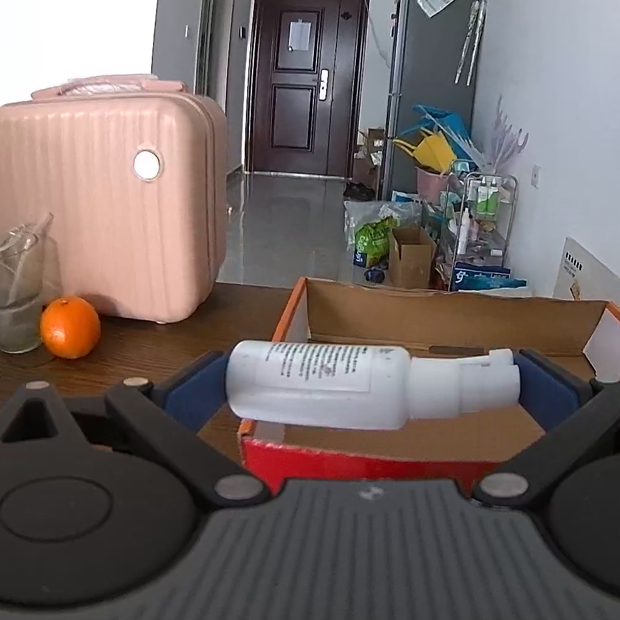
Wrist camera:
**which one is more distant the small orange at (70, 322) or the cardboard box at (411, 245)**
The cardboard box.

